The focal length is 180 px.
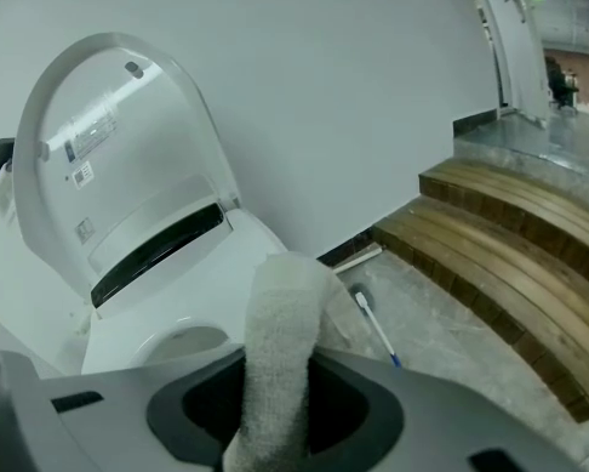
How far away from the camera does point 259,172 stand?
55.0 cm

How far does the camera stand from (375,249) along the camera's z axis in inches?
30.89

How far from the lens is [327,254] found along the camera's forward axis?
76.1cm

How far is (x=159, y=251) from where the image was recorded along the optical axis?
234mm

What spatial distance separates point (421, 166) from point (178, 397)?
1056mm

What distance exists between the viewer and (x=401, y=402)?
0.043 metres

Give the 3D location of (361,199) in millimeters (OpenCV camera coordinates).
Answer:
(270, -148, 725)

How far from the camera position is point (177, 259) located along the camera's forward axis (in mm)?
236

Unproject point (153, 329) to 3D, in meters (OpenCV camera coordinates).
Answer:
(-0.200, 0.129, 0.196)

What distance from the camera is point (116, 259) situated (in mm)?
248

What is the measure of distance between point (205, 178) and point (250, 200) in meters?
0.265

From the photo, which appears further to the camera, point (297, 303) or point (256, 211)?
point (256, 211)

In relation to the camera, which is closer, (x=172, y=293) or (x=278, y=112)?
(x=172, y=293)

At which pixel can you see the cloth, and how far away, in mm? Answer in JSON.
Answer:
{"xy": [279, 363], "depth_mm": 77}

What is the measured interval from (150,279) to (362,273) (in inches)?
27.32

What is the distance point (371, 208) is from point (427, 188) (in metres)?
0.336

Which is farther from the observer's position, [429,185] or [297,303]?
[429,185]

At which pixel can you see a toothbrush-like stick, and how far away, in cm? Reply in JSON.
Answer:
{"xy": [375, 327], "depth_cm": 51.1}

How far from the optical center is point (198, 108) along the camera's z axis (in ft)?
0.766
